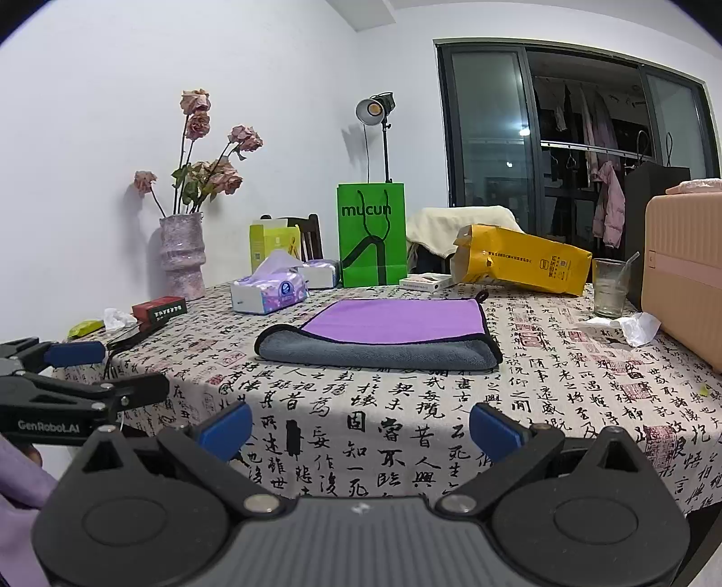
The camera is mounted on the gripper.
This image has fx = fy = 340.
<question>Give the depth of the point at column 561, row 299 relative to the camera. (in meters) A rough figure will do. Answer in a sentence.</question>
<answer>The camera sees the point at column 561, row 299 at a depth of 0.66 meters.</answer>
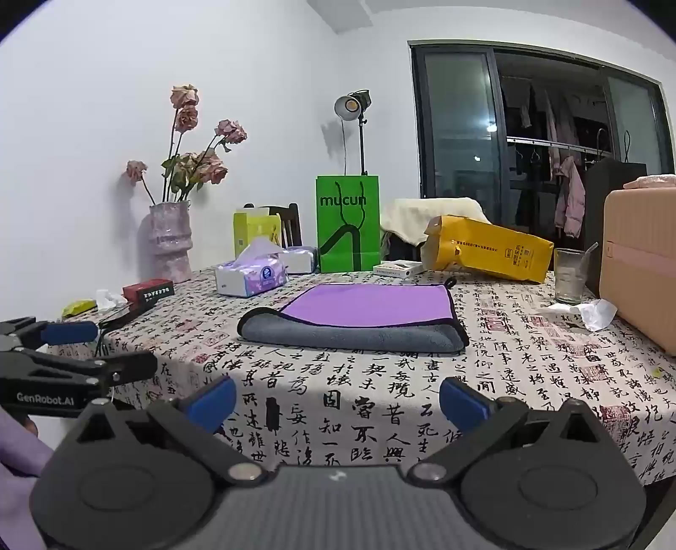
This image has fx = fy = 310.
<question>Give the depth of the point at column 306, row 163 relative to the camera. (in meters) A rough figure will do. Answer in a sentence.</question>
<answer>The camera sees the point at column 306, row 163 at a depth of 1.77 meters.</answer>
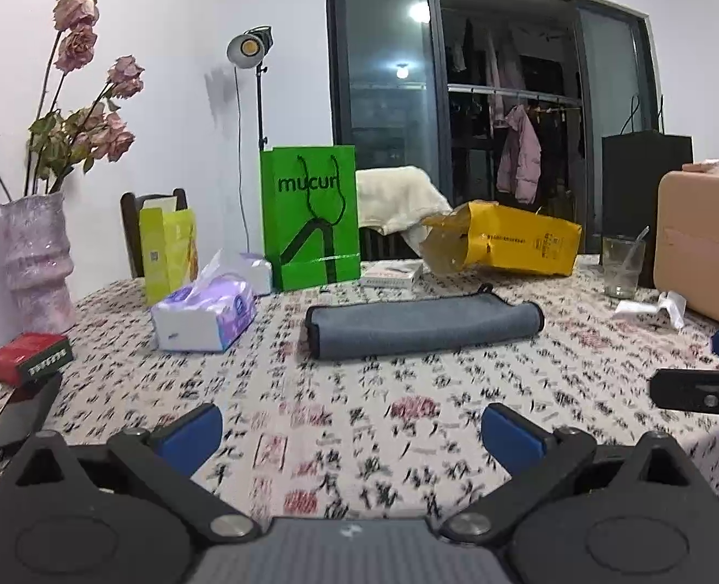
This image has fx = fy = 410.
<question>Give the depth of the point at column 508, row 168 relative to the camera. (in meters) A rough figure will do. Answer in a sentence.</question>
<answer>The camera sees the point at column 508, row 168 at a depth of 3.12 meters.</answer>
